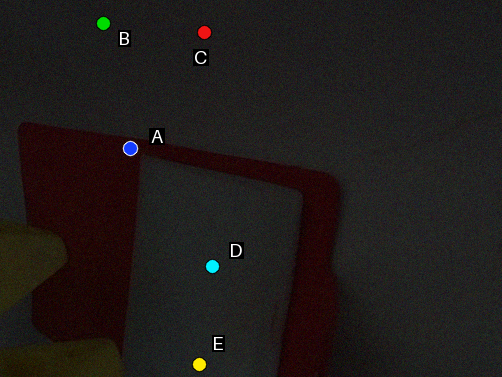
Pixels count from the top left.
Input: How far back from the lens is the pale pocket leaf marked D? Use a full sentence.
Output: The camera is separated from the pale pocket leaf marked D by 18.1cm.
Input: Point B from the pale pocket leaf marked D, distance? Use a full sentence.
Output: The segment joining point B and the pale pocket leaf marked D has a length of 11.4cm.
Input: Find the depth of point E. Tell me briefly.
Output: The scene depth at point E is 18.6cm.
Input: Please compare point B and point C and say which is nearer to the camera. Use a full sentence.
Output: In the depth comparison of point B and point C, the closer one is point C.
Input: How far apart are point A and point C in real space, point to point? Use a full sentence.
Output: The actual distance between point A and point C is close to 5.6cm.
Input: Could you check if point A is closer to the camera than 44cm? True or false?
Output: true
